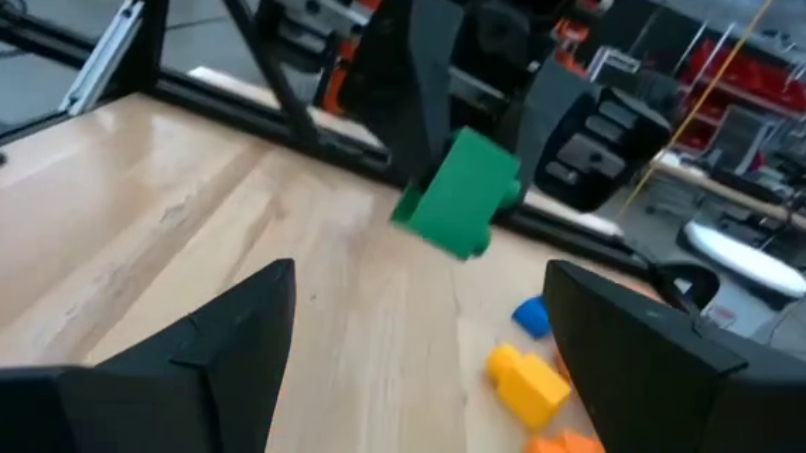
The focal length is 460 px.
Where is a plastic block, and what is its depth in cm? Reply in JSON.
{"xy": [533, 390], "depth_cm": 31.4}
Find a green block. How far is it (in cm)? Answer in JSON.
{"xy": [444, 213], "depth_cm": 12.6}
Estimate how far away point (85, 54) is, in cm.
55.2
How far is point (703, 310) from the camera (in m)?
0.604
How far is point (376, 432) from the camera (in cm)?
27.5
